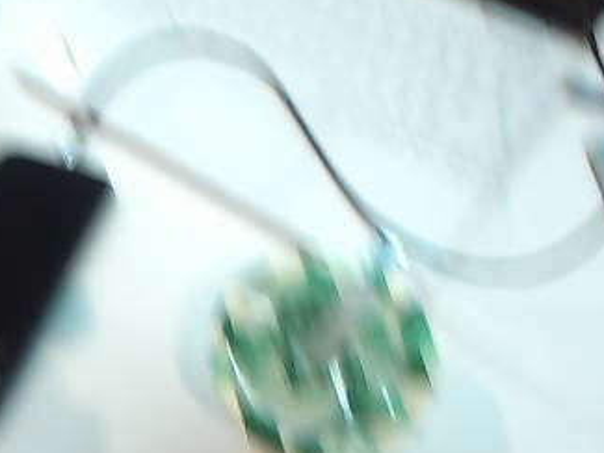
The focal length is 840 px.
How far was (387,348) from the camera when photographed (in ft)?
1.145

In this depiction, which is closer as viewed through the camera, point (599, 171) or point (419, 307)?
point (419, 307)

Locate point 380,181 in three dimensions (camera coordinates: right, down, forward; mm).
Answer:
(44, -26, 489)

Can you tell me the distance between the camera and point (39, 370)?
17.14 inches

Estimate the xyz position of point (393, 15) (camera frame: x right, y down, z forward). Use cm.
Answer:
(5.8, -13.5, 54.5)

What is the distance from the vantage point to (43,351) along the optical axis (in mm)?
440

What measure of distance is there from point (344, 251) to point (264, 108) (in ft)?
0.347

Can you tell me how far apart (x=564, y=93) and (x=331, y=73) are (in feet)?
0.449

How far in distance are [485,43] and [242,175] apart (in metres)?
0.176

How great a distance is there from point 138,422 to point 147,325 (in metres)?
0.051

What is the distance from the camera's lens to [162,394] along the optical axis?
43.2 centimetres

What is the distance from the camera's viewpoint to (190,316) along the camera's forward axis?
0.452 meters

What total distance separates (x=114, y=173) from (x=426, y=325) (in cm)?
22.5

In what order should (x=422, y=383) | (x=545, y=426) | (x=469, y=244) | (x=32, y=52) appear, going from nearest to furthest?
(x=422, y=383)
(x=545, y=426)
(x=469, y=244)
(x=32, y=52)

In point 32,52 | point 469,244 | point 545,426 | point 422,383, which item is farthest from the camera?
point 32,52

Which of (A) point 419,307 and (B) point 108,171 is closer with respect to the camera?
(A) point 419,307

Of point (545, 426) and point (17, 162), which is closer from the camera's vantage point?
point (545, 426)

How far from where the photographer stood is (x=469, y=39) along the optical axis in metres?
0.537

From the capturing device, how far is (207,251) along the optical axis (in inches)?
18.55

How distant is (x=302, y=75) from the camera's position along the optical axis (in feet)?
1.714

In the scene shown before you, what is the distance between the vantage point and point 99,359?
0.440m

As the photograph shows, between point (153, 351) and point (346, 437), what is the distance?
0.481ft

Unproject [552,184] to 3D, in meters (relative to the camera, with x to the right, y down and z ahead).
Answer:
(0.140, -0.024, 0.497)
